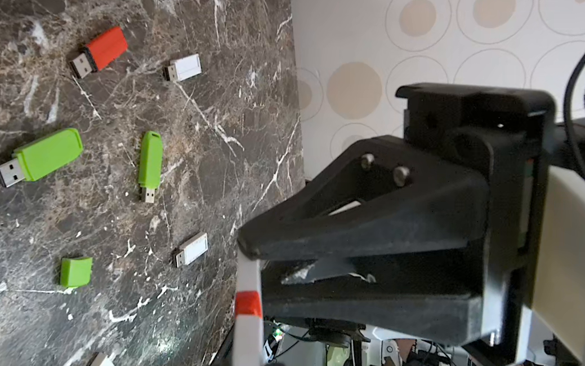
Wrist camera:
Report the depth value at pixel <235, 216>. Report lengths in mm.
475
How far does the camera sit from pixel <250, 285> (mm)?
118
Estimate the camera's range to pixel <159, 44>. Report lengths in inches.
12.4
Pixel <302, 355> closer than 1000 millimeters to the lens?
Yes.
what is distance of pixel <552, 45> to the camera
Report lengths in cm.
65.1
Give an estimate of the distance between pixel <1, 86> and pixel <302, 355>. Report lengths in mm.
713
